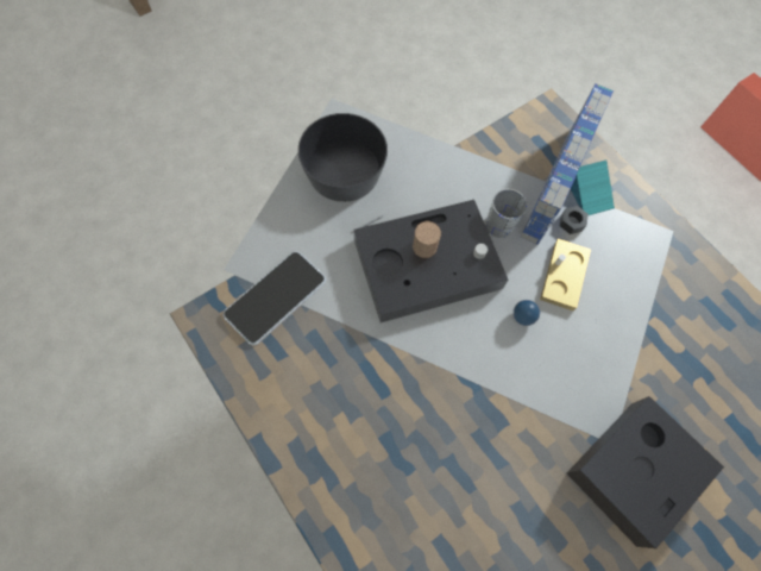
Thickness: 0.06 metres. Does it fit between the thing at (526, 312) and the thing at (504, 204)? Yes
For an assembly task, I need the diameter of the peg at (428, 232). 0.04 metres
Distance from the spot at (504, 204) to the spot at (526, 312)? 0.19 metres
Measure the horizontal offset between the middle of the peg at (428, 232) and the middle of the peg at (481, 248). 0.08 metres
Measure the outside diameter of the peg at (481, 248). 0.02 metres
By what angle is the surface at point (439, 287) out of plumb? 90 degrees
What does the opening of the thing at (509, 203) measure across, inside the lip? 0.05 metres
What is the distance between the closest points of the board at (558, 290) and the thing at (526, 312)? 0.02 metres
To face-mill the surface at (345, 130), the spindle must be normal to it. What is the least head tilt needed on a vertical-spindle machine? 79 degrees
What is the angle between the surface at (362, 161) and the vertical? 90 degrees
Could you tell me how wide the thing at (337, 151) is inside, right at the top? 0.14 metres
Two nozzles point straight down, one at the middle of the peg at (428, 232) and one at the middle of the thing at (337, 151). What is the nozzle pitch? 0.21 metres
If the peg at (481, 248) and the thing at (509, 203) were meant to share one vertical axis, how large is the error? 0.08 metres
